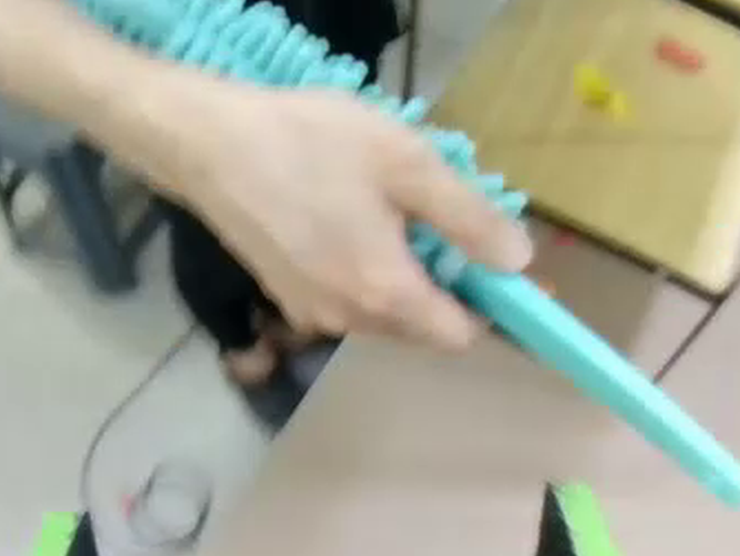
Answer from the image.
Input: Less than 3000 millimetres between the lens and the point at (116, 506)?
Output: Yes.
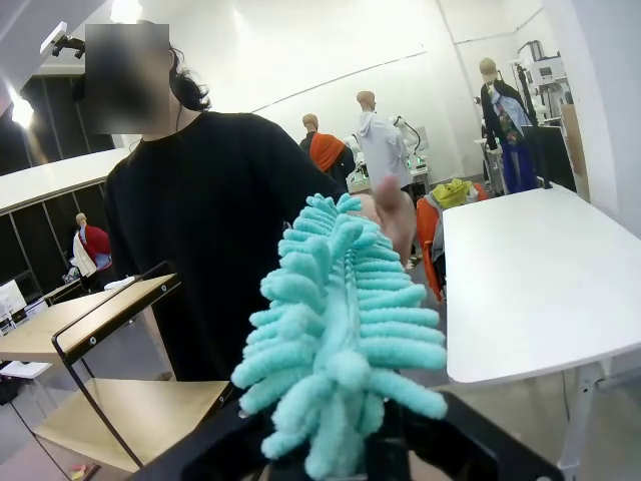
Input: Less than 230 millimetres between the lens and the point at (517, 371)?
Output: No.
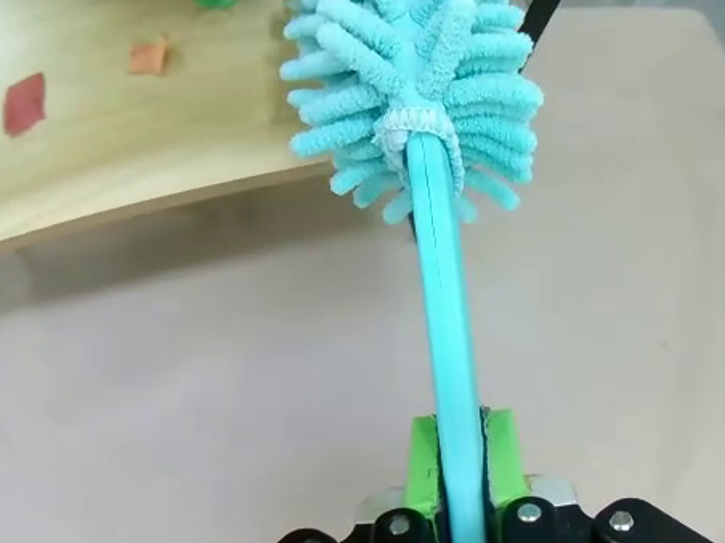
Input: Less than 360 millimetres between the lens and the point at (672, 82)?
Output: No.
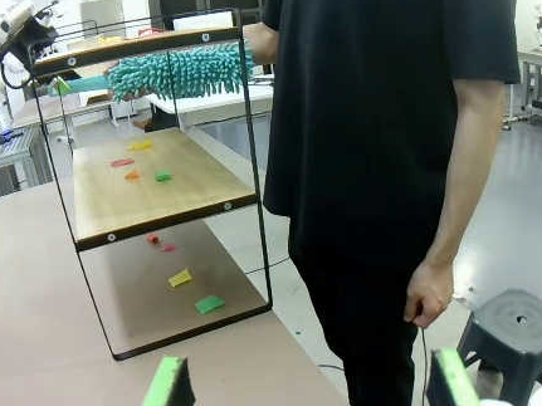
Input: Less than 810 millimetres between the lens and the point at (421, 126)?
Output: Yes.
